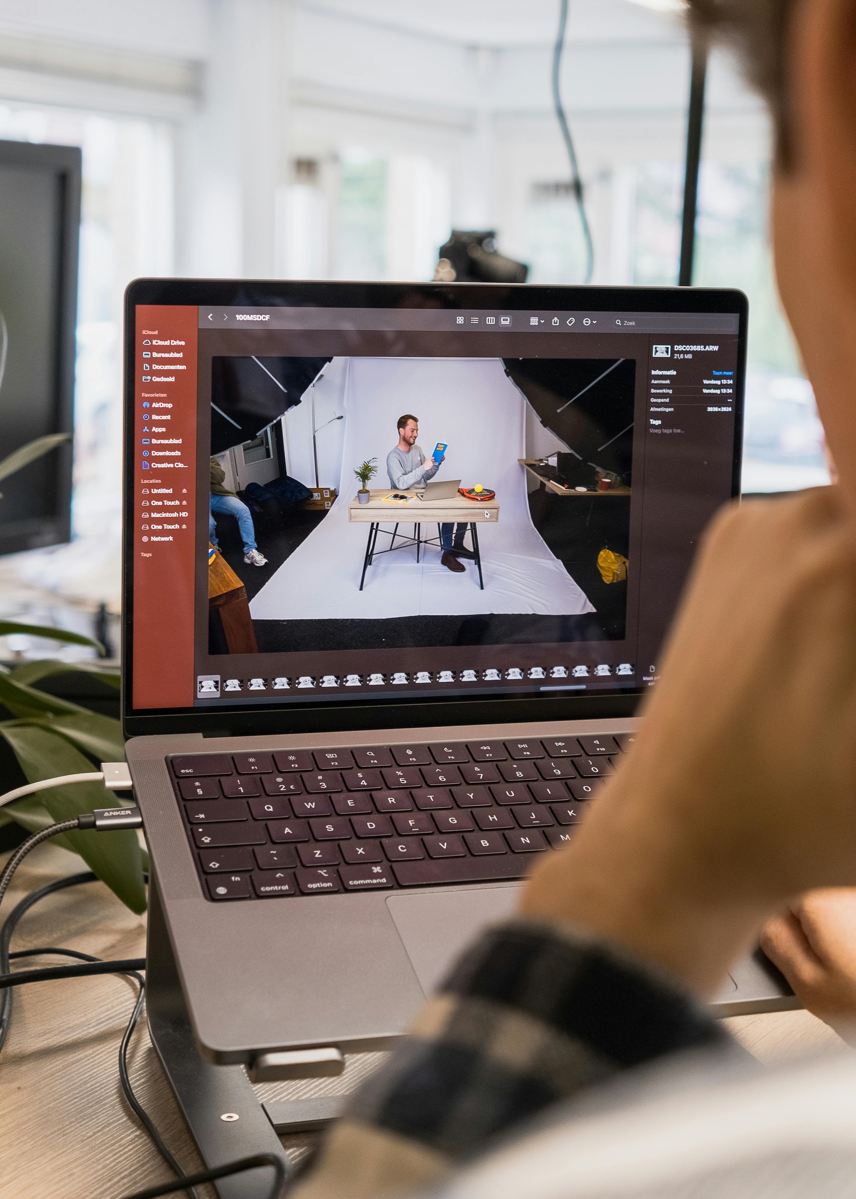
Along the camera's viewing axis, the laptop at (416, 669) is 80.1 cm out.
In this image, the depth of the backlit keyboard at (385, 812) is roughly 72.6 cm.
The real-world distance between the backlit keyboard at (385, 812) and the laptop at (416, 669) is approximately 9.7 cm.
